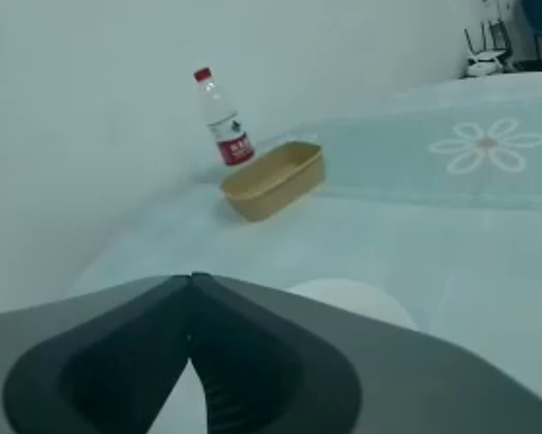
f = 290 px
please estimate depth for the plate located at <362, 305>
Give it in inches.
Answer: Approximately 10.6 inches.
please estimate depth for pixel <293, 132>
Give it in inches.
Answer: Approximately 28.3 inches.
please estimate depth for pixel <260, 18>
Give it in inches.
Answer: Approximately 28.1 inches.
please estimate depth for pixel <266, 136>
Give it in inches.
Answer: Approximately 31.8 inches.
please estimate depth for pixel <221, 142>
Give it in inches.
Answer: Approximately 21.2 inches.
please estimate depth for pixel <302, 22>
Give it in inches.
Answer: Approximately 31.9 inches.
